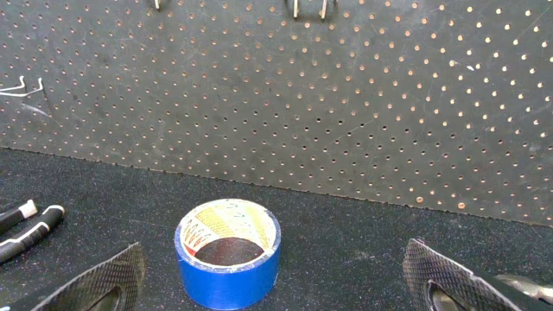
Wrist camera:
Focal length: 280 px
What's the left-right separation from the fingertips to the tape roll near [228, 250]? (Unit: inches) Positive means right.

-1.9

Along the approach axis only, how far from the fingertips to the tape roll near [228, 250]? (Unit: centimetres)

12.9

